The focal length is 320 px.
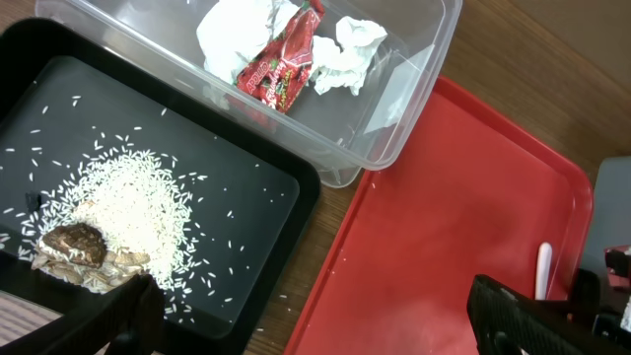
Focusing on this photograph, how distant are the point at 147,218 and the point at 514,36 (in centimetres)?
48.8

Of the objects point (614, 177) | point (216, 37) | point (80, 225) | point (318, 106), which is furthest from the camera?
point (614, 177)

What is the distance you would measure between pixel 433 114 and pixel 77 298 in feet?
1.265

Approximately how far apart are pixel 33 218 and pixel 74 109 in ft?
0.311

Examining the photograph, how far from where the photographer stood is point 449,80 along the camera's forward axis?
36.4 cm

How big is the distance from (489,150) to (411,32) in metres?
0.172

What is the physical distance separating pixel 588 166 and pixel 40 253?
0.620 m

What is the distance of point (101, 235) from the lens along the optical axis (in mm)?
263

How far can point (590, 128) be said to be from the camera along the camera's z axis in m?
0.440

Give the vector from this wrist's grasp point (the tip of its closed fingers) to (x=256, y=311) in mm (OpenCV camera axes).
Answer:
(-51, 83, 185)

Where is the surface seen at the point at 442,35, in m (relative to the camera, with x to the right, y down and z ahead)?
(0.105, -0.120, 0.265)

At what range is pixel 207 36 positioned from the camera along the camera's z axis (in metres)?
0.287

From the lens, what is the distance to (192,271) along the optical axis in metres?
0.284

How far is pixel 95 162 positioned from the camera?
10.69 inches

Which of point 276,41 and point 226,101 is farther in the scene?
point 276,41

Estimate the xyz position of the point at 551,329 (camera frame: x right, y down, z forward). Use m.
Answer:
(0.047, 0.030, 0.063)

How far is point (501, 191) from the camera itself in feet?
1.260

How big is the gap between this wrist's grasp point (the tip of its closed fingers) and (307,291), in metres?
0.229

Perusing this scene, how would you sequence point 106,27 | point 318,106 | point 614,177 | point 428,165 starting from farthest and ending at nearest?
point 614,177 → point 428,165 → point 318,106 → point 106,27

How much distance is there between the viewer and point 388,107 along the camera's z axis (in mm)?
291

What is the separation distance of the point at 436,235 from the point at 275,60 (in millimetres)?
250

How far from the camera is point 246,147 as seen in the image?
0.992ft

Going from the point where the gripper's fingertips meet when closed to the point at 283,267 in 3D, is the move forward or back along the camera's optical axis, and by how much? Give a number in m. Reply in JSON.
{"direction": "forward", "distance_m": 0.191}

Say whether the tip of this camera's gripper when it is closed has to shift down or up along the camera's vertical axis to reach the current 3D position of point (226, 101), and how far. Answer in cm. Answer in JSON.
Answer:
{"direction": "up", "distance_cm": 9.3}

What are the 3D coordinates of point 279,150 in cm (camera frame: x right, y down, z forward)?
(-3.3, -2.5, 28.8)

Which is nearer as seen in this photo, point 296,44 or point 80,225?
point 80,225

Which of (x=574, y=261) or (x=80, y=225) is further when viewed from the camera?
(x=574, y=261)
